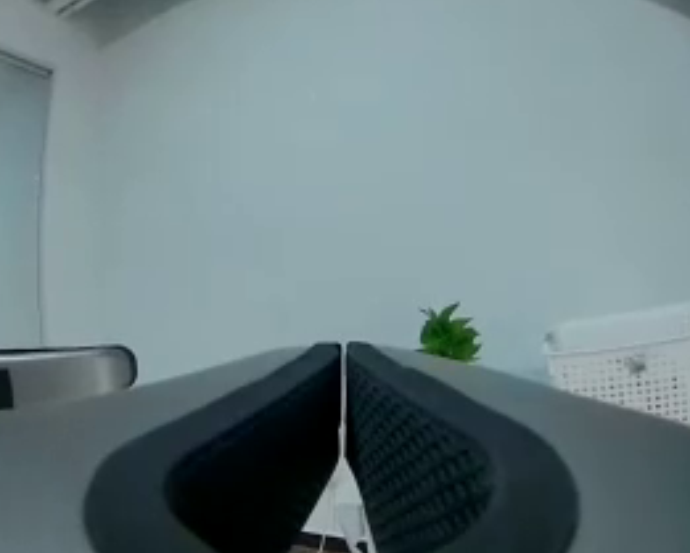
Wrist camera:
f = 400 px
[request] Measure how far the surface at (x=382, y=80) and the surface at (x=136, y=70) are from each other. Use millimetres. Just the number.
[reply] 1442
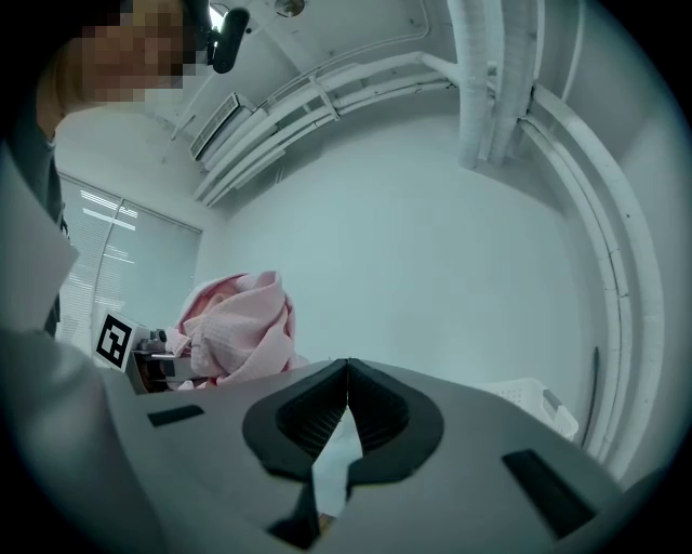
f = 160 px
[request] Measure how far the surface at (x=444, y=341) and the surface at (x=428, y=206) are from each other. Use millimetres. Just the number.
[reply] 714
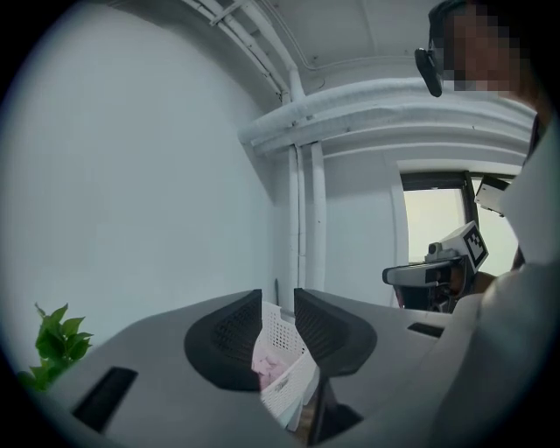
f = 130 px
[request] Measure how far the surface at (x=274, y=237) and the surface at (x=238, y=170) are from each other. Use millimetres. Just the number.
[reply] 690
